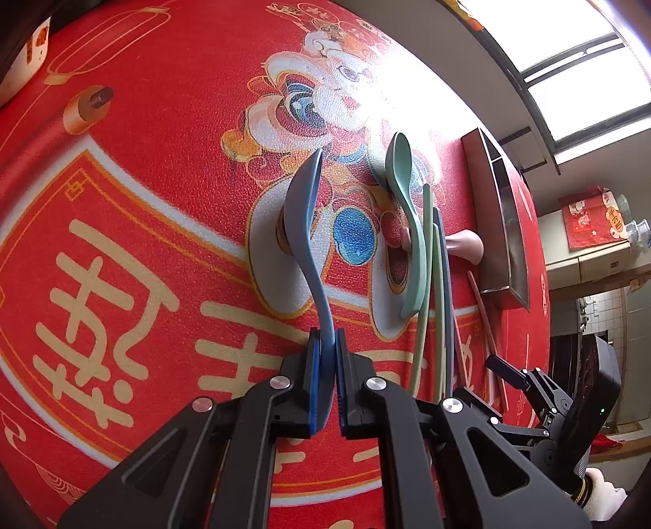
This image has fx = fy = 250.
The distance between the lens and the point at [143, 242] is ninety-five millimetres.
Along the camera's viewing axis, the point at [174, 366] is ninety-two millimetres out.
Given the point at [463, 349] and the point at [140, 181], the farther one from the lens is the point at [463, 349].
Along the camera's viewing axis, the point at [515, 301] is two hundred twenty-three millimetres out.
